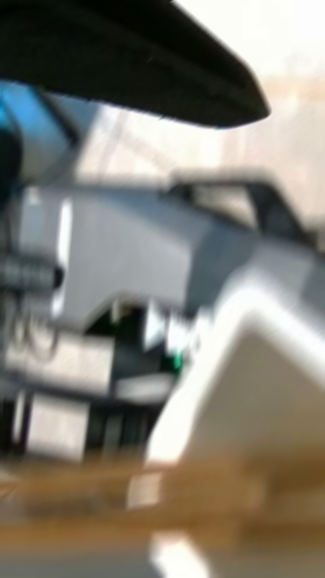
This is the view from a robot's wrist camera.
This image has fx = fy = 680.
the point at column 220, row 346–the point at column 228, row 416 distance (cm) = 2.0
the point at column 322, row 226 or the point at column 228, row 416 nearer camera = point at column 228, row 416
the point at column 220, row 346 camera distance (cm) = 16.6
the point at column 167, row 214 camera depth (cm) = 73.8
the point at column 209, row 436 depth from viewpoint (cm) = 17.4
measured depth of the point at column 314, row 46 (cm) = 91.5
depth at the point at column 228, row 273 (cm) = 64.5
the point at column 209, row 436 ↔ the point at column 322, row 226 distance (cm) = 73.9
